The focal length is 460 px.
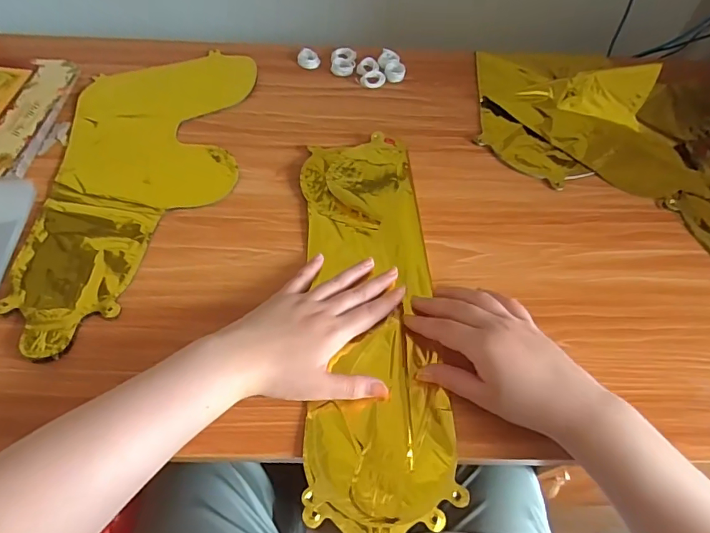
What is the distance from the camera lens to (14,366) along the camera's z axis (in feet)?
1.263

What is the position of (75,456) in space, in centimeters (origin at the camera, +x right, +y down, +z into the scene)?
(-17.6, 11.9, 28.9)

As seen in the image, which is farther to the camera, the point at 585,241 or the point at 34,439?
the point at 585,241

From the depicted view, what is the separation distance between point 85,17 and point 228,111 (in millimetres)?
561

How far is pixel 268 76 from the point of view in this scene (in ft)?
2.011

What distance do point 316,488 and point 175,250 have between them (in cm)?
26.2

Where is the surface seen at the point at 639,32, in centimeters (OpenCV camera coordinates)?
(57.2, -47.0, 92.4)

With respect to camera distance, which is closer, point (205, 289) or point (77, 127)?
point (205, 289)

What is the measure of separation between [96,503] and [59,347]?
156 mm

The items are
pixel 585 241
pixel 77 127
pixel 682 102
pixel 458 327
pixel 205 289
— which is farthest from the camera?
pixel 682 102

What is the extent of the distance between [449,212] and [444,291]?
111 millimetres

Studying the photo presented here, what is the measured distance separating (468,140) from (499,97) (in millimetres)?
96

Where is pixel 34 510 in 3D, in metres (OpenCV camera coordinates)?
(-0.188, 0.143, 0.269)

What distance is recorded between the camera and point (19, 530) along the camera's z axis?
0.865 feet

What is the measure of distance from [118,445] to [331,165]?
35.0 centimetres

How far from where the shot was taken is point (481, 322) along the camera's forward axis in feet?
1.222

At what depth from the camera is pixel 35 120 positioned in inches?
20.74

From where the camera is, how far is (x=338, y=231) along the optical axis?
1.559ft

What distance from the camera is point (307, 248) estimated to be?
46.6 centimetres

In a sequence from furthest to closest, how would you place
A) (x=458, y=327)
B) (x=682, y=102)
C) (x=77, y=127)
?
1. (x=682, y=102)
2. (x=77, y=127)
3. (x=458, y=327)

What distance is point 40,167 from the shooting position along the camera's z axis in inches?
20.00

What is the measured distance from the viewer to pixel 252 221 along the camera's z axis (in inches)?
18.94
